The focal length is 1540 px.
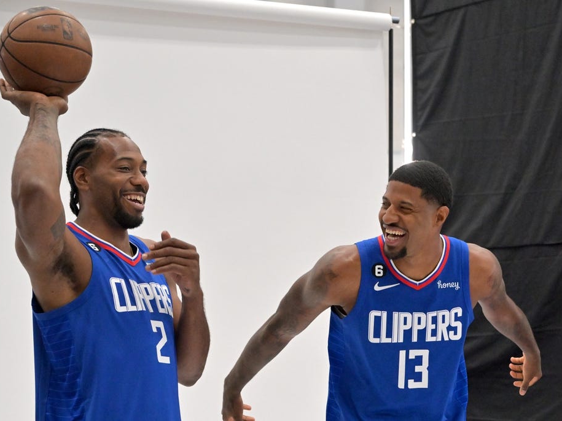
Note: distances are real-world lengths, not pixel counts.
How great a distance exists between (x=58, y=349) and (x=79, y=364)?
3.1 inches

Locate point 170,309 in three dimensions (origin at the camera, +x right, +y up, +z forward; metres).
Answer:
(-0.37, -0.34, 5.20)

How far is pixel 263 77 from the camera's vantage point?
408 inches

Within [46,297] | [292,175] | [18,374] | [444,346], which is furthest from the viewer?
[292,175]

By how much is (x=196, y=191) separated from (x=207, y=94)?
0.65 m

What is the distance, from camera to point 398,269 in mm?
6555

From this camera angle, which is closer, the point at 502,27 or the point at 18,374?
the point at 18,374

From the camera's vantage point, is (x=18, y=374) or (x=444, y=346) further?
(x=18, y=374)

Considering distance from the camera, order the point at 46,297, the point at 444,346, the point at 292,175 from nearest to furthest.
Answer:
1. the point at 46,297
2. the point at 444,346
3. the point at 292,175

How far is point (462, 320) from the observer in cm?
662

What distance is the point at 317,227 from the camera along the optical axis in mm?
10508

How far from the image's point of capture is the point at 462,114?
35.6 ft

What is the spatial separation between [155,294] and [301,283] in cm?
158

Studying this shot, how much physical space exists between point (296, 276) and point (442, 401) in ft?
12.8

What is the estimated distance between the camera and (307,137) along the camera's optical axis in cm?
1051

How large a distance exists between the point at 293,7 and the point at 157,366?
5.82m

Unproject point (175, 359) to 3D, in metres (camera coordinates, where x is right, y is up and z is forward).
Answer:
(-0.36, -0.51, 5.20)

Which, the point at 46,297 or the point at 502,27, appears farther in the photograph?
the point at 502,27

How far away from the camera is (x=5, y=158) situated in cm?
899

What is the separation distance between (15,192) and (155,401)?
38.9 inches

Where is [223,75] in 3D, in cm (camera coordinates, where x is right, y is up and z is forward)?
(-38, 89, 1014)

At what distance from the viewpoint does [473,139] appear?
35.2 feet

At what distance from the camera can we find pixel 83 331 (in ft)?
15.1
